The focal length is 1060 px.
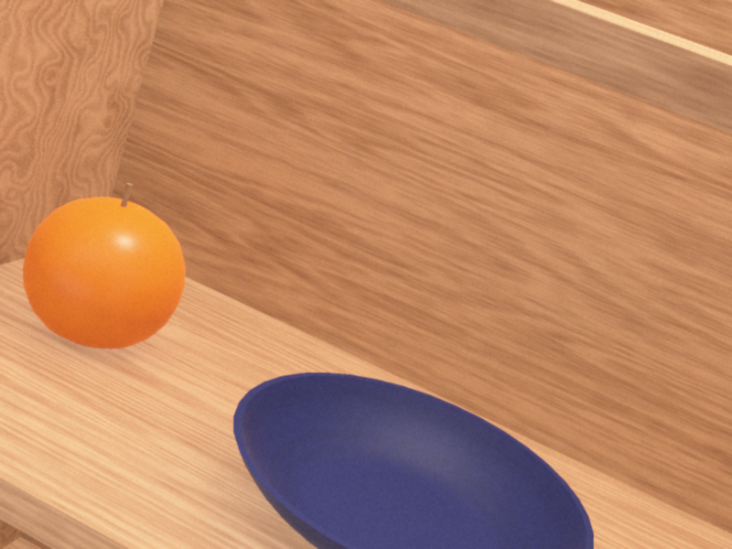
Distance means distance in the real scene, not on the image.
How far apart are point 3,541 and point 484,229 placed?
34.6 centimetres

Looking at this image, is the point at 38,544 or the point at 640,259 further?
the point at 38,544

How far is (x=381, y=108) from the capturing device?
1.680 feet

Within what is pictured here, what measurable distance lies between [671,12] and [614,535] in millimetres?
228

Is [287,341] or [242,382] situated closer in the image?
[242,382]

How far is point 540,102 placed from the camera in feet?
1.593

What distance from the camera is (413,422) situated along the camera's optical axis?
1.485 ft

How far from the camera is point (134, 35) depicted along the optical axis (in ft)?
1.734

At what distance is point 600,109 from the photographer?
1.566 ft

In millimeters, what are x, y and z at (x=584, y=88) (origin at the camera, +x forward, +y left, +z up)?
(478, -99, 84)

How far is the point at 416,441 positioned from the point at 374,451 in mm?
20

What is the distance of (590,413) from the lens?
0.506 meters

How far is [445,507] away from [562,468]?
100mm

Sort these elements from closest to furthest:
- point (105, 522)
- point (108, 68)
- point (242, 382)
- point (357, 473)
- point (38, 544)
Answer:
point (105, 522)
point (357, 473)
point (242, 382)
point (108, 68)
point (38, 544)

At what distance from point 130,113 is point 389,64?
5.70 inches

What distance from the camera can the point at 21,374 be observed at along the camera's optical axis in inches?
16.35

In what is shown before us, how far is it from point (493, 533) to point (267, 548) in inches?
3.83

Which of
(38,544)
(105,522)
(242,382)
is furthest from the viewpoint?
(38,544)

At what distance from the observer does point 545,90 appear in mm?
484

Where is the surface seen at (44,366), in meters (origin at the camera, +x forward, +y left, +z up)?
(0.427, 0.130, -0.037)

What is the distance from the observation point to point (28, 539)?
2.101 feet

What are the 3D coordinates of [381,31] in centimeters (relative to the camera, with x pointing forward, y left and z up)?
(50.5, -0.7, 11.6)

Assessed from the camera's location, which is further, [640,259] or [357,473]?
[640,259]
